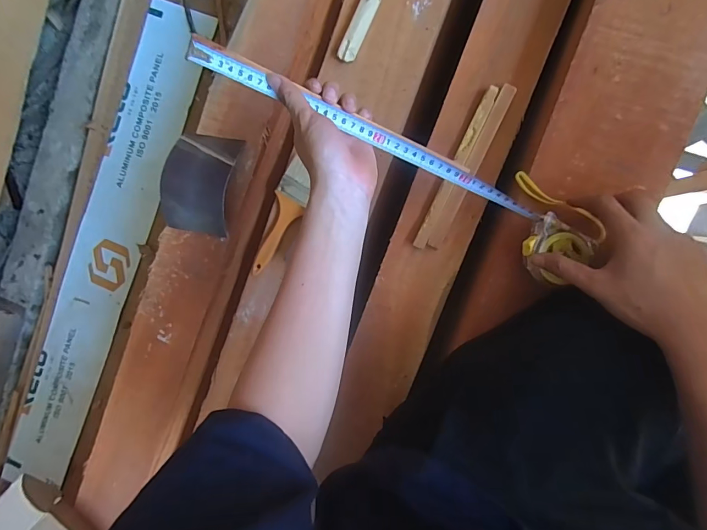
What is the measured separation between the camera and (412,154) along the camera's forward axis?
16.50 inches

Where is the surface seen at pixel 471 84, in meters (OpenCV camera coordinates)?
(0.155, -0.237, 0.526)

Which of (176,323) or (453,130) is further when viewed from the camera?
(176,323)

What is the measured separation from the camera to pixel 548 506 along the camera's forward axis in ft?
1.058

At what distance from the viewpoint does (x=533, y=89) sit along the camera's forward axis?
0.520m

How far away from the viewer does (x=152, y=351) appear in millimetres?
615

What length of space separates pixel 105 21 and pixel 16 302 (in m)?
0.735

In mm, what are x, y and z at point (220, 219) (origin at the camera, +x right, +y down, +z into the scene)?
(-187, -64, 565)

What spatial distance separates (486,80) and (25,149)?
127.6 centimetres

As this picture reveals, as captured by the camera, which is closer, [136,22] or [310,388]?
[310,388]

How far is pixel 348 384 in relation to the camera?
0.550 meters

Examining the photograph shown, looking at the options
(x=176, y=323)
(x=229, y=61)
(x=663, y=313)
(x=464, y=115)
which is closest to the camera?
(x=663, y=313)

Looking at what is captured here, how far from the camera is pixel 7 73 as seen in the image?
2.780 feet

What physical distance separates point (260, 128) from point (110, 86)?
613 mm

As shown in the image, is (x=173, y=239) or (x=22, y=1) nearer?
(x=173, y=239)

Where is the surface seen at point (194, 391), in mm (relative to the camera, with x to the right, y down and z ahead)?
(-252, 201, 637)

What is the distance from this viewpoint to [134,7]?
0.941 meters

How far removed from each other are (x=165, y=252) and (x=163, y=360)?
165 millimetres

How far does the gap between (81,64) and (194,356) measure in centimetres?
85.6

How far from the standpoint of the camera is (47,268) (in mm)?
1006

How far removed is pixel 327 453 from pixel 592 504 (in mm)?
318

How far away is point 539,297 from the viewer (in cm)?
43.7

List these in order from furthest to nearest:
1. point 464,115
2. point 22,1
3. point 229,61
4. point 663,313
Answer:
point 22,1, point 464,115, point 229,61, point 663,313
